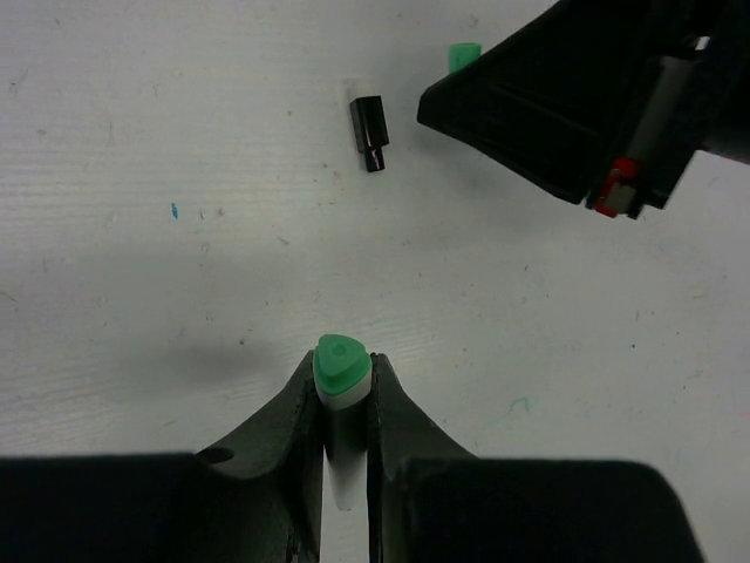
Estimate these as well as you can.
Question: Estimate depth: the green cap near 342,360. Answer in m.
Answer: About 0.095 meters.

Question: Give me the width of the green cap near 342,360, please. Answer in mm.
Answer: About 12 millimeters.

